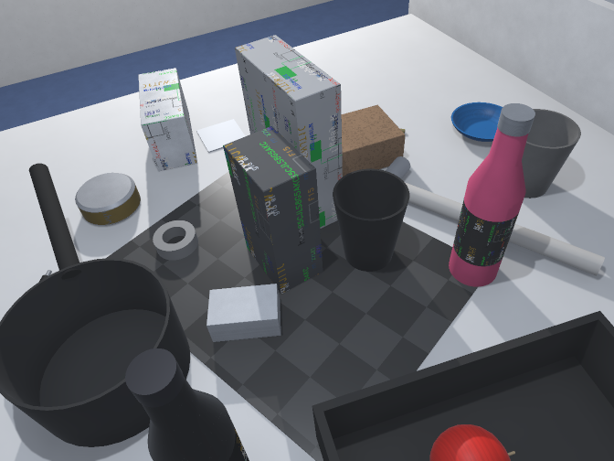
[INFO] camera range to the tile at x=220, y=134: 0.847 m.
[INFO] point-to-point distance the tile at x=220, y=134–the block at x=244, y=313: 0.405 m.
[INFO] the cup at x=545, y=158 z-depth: 0.628 m.
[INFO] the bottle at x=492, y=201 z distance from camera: 0.492 m.
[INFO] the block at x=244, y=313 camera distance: 0.546 m.
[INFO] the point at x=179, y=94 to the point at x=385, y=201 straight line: 0.388 m.
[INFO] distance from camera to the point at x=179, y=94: 0.777 m.
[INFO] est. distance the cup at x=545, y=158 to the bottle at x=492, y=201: 0.194 m.
